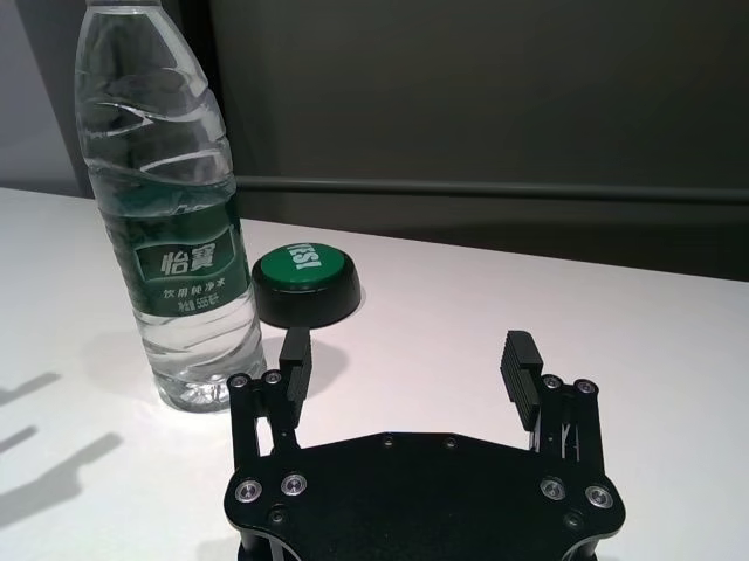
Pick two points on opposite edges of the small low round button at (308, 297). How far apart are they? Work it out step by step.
Physical size ≈ 6.6 cm
Endpoints: (300, 244), (314, 329)
Apparent size = √((314 - 300)² + (329 - 244)²) = 86 px
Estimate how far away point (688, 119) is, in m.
0.767
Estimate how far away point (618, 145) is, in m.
0.804
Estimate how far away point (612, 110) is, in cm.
77.6
